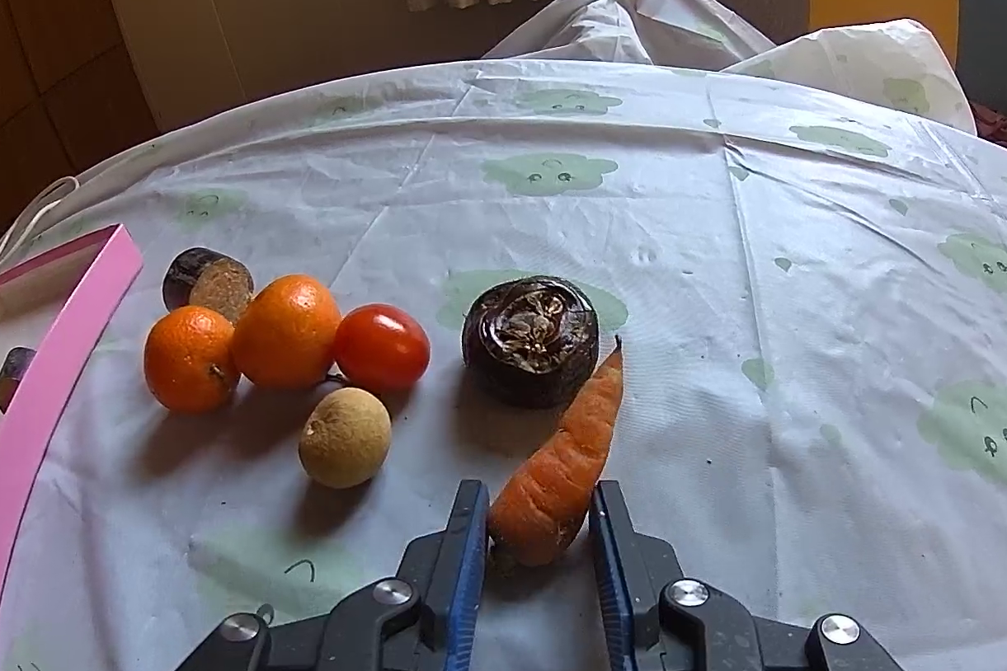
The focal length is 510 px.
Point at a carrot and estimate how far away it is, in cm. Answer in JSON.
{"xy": [566, 456], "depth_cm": 11.6}
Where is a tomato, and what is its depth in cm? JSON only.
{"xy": [382, 349], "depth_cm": 14.7}
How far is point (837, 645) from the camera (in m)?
0.061
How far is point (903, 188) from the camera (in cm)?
22.1
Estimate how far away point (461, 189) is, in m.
0.237
